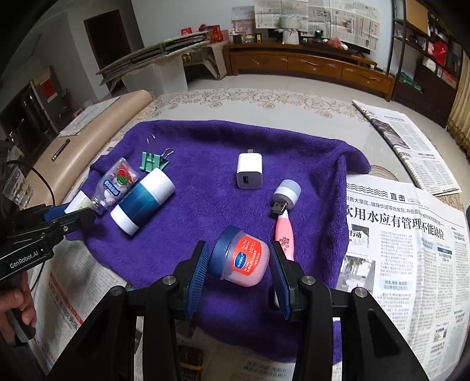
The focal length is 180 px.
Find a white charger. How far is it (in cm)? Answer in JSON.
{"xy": [250, 161], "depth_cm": 18.0}
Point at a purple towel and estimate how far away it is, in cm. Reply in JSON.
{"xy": [238, 315], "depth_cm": 12.3}
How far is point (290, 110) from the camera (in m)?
0.294
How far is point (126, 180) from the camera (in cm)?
20.6
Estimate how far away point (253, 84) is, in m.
1.411
